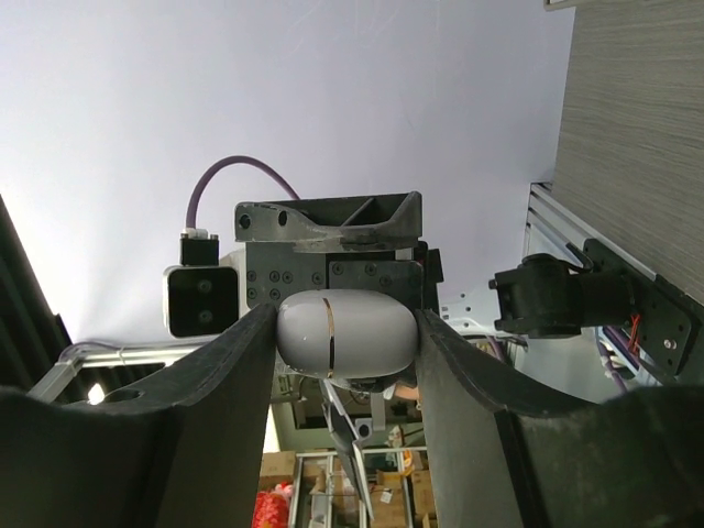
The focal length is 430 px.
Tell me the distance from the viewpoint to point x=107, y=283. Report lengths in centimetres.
about 82.1 centimeters

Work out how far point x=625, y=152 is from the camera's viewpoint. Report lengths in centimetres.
about 47.7 centimeters

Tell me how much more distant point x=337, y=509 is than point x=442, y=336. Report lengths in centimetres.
about 354.4 centimeters

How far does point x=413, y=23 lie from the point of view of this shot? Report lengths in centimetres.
about 62.9 centimeters

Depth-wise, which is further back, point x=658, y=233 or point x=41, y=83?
point x=41, y=83

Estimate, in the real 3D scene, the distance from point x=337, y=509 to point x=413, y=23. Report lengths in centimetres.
about 390.5 centimeters

